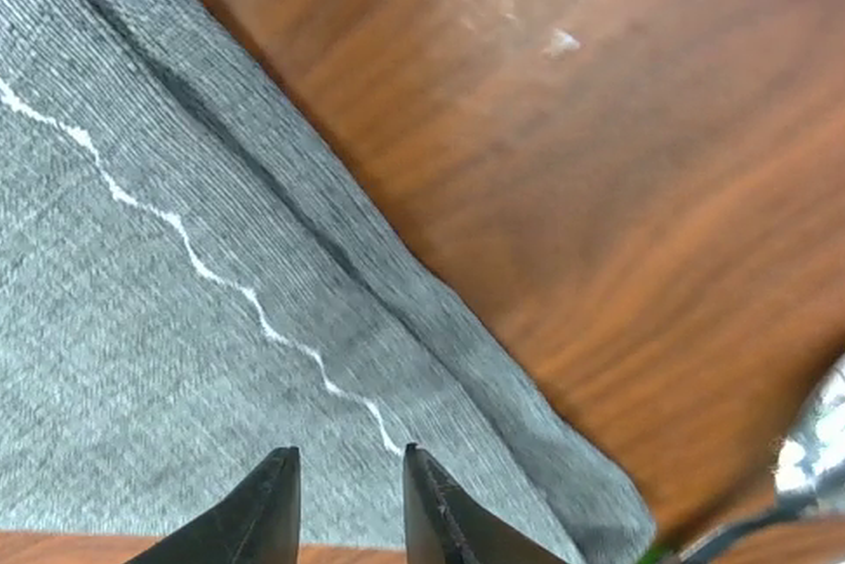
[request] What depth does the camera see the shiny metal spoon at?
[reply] 0.167 m
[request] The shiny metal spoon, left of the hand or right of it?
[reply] right
